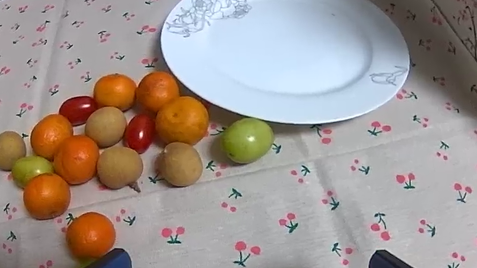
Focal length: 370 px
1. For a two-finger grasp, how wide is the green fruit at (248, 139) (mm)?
33
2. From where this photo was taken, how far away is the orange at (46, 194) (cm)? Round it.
20
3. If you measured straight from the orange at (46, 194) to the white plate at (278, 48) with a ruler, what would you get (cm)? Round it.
21
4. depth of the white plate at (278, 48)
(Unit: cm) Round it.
29
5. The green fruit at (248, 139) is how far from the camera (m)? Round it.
0.22
